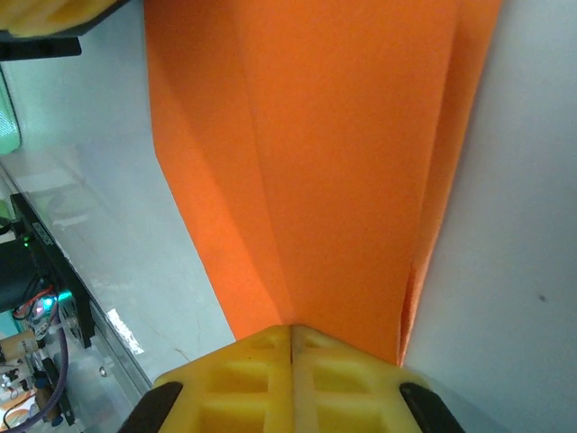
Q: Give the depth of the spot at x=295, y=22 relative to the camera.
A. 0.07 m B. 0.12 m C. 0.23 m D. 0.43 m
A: A. 0.07 m
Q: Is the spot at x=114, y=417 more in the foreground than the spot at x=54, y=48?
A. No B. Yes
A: A. No
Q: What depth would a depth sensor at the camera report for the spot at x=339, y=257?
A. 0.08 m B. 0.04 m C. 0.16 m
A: A. 0.08 m
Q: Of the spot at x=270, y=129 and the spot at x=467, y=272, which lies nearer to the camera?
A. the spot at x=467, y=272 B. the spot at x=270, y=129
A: A. the spot at x=467, y=272
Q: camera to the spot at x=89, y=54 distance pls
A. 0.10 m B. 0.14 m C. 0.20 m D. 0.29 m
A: B. 0.14 m
